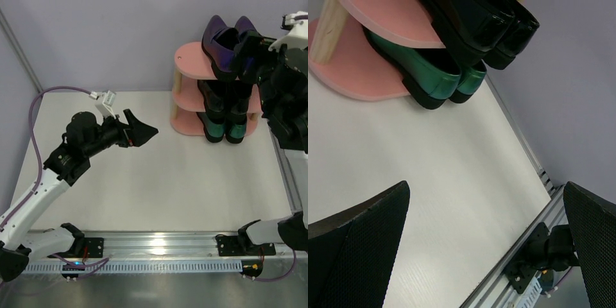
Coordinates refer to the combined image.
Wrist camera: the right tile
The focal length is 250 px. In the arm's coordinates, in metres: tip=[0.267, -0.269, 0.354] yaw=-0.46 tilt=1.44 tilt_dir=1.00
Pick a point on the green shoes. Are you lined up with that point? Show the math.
Green shoes: pixel (434, 71)
Going straight down, the gripper lands at: (342, 254)
Gap right in the picture ≈ 0.048 m
Gap up in the picture ≈ 0.320 m
Picture right, in the arm's axes = (cos(yaw), sin(yaw)) = (cos(-0.46), sin(-0.46)) = (0.896, -0.444)
Picture up, in the arm's axes = (-sin(yaw), cos(yaw)) = (0.444, 0.896)
Move = gap right · picture right + gap up · picture up = 0.048 · (0.896, -0.444) + 0.320 · (0.444, 0.896) = (0.185, 0.265) m
New position = tip + move = (0.267, -0.269) + (0.185, 0.265) = (0.452, -0.004) m
Distance to move = √(0.185² + 0.265²) = 0.323 m
Lined up (within 0.02 m)? 0.323 ≥ 0.02, so no
